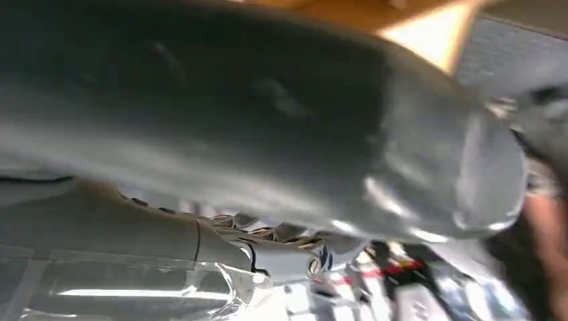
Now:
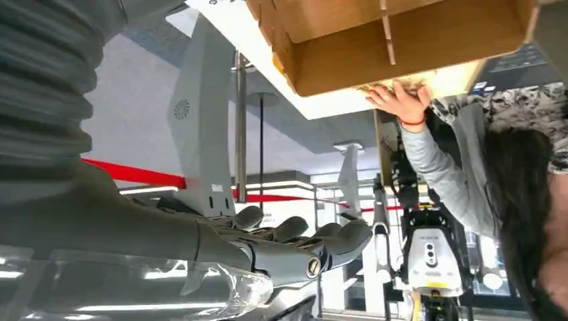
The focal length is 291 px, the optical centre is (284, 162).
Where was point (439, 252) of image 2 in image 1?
[428, 310]
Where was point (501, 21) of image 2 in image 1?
out of view
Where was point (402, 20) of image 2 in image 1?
out of view
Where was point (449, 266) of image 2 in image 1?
out of view
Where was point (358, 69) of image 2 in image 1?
[354, 23]
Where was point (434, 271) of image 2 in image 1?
out of view
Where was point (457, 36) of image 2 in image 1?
out of view
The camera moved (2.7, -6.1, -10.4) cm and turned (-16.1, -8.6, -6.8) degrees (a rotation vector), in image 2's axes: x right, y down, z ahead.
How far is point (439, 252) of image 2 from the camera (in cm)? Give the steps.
Same point in image 1: (428, 310)
Lens distortion: small
Without the rotation = (428, 310) rotated by (16.1, 8.6, 6.8) degrees = (454, 243)
Disparity in x = 454 - 439 = 15 px
Pixels from centre = 454 - 284 = 170 px
Depth = (focal length * move right - pixels from centre * move ahead) / disparity = (291 * 2.7 - 170 * (-10.4)) / 15 = (785.7 - (-1768)) / 15 = 2553.7 / 15 = 170.2 cm
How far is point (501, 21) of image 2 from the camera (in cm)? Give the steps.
Same point in image 1: out of view, so can't triangulate
Estimated depth ≈ 23.2 cm
